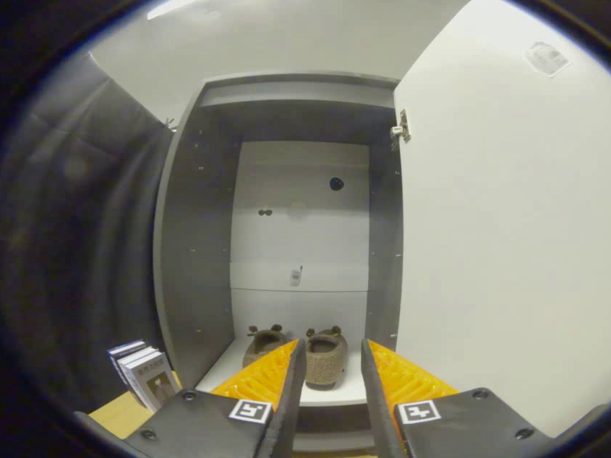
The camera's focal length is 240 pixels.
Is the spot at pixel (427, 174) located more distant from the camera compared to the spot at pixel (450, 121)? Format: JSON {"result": true}
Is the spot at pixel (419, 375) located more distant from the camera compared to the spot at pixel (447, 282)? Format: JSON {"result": false}
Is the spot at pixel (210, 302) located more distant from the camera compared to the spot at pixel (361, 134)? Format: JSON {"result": false}
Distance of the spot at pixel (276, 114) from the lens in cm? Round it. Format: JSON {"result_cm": 44}
